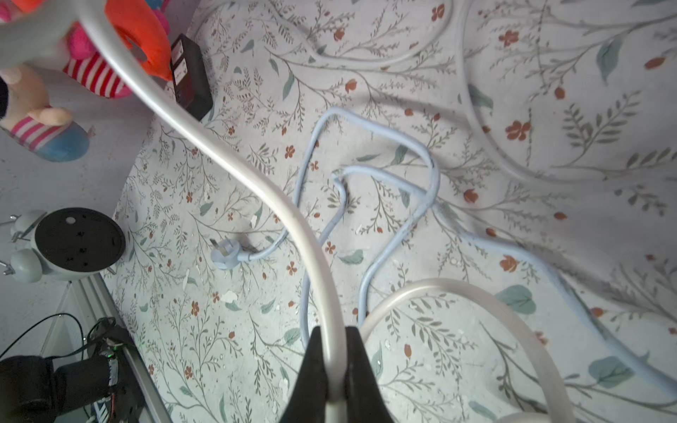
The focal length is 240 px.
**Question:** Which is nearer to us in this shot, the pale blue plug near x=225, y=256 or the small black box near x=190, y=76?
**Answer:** pale blue plug

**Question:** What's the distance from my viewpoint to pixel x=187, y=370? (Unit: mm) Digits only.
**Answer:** 328

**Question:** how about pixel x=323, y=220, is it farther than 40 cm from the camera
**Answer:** No.

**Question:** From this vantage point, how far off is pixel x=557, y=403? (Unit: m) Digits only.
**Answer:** 0.154

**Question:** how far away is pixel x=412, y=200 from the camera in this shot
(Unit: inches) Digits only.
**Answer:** 8.8

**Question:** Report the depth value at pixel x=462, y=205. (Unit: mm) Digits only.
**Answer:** 203

